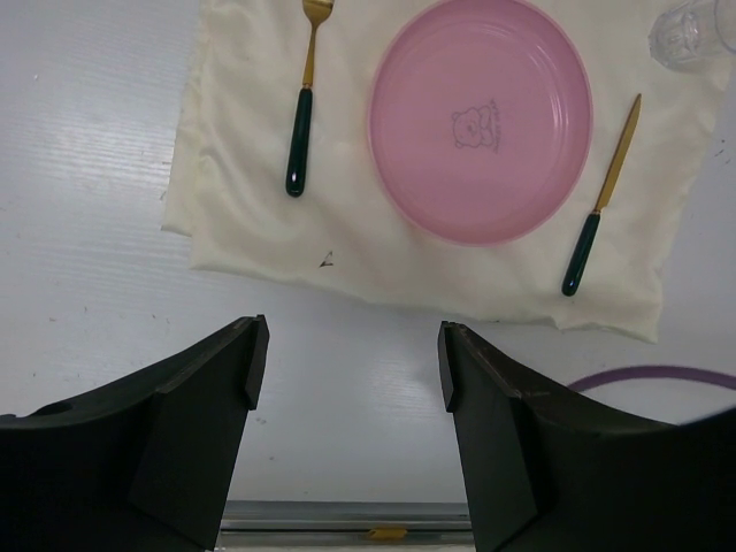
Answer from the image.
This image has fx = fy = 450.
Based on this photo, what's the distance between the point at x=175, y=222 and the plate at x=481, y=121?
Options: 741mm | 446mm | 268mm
268mm

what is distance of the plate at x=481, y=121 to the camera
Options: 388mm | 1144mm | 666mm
388mm

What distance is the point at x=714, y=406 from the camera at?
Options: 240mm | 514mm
514mm

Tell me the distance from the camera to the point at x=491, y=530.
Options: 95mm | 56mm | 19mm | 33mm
95mm

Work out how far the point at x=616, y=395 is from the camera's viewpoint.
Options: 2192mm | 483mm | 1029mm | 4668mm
483mm

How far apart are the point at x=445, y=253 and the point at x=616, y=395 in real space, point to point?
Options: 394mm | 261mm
261mm

